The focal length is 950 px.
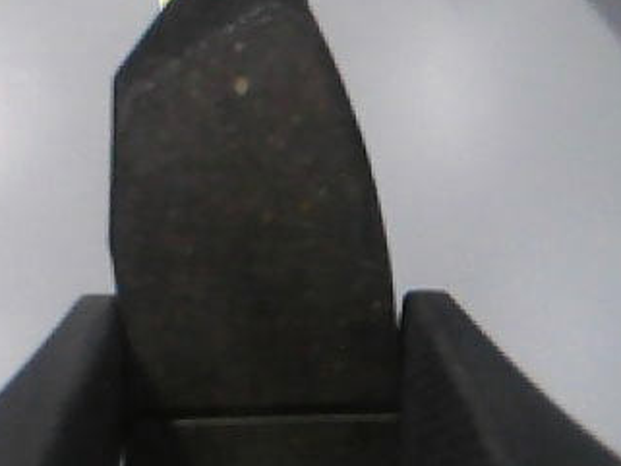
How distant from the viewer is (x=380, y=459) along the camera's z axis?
12.4 cm

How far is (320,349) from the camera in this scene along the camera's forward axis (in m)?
0.12

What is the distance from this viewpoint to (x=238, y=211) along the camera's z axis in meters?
0.12

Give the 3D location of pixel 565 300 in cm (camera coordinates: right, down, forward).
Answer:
(40.1, 10.4, 155.4)

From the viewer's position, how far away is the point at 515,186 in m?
1.75

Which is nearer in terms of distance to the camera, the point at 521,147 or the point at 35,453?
the point at 35,453

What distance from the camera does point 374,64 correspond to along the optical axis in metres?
2.02

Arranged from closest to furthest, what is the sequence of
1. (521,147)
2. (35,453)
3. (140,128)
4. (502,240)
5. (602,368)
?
(35,453)
(140,128)
(602,368)
(502,240)
(521,147)

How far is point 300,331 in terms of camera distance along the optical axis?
122mm

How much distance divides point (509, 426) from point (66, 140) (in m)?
1.70

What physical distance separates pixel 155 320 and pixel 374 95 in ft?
6.02

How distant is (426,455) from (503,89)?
1946 millimetres

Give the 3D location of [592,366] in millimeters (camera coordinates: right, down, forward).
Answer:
(412, 192, 1458)

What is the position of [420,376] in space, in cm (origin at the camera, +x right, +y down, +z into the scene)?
(1.3, 1.7, 11.6)

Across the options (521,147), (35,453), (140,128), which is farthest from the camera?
(521,147)

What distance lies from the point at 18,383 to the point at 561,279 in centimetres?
154.6

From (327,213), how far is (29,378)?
0.04 metres

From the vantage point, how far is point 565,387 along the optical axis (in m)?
1.42

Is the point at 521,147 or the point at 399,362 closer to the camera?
the point at 399,362

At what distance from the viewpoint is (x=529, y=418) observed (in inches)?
3.85

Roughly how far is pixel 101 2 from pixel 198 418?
209.2 centimetres

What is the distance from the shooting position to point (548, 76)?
2047 mm
